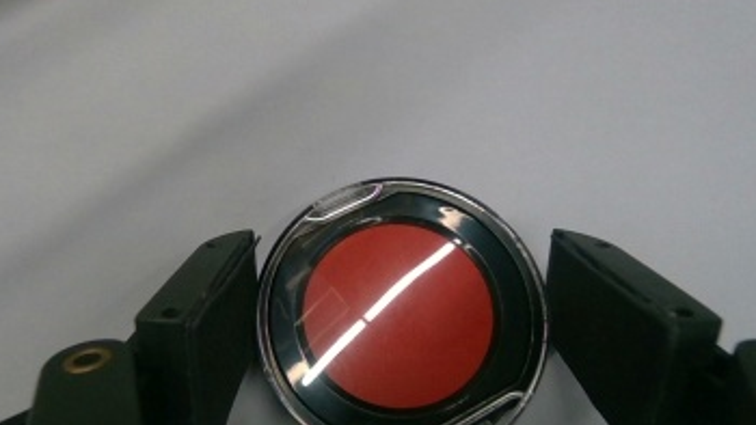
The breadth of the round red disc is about 3 centimeters.
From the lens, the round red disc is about 8 centimeters away.
